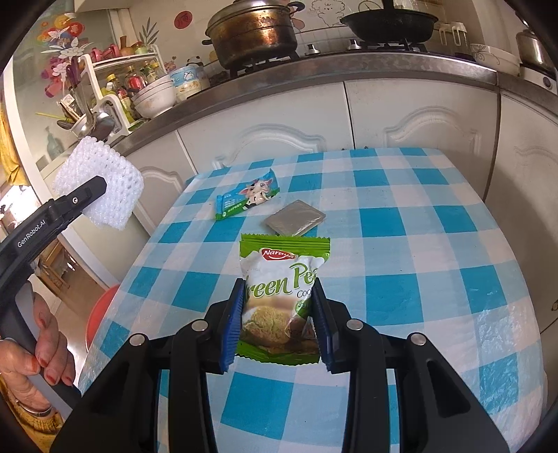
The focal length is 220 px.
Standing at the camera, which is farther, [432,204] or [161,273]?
[161,273]

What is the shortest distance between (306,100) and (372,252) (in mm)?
332

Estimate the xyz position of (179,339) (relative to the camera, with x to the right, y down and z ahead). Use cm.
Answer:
(-3.6, 3.9, 6.4)

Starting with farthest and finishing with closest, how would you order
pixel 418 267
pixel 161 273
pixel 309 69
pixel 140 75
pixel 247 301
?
pixel 140 75 → pixel 309 69 → pixel 161 273 → pixel 418 267 → pixel 247 301

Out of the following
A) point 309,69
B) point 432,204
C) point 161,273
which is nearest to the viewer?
point 432,204

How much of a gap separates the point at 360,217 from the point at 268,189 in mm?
159

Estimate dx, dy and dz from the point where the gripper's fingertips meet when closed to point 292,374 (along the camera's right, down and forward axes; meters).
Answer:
(0.009, 0.084, 0.023)

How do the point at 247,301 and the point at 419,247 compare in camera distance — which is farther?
the point at 419,247

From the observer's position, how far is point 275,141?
1.488ft

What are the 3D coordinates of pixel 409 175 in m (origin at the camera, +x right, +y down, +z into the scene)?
(0.221, -0.096, 0.313)

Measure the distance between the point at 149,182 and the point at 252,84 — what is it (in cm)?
46.2

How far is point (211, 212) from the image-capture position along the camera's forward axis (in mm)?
369

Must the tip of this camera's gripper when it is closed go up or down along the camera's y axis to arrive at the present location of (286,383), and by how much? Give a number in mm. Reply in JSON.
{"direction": "down", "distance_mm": 90}

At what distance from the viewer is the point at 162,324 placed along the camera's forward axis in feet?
0.706

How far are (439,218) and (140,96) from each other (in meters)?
0.693

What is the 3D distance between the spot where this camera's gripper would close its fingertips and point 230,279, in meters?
0.133

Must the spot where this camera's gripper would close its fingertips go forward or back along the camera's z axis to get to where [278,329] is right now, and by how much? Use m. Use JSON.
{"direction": "back", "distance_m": 0.037}

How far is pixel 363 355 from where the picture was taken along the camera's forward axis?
58 mm

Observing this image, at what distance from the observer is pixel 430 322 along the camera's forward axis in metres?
0.147

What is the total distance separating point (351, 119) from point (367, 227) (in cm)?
26.8

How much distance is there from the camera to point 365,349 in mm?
61

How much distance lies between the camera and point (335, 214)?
0.286m

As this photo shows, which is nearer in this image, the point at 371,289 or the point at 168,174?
the point at 371,289

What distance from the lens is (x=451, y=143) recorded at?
354 mm

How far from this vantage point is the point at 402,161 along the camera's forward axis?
0.348 metres

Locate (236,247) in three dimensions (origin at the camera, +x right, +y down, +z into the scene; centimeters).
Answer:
(-5.8, 2.2, 28.5)

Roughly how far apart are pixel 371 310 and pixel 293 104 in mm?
401
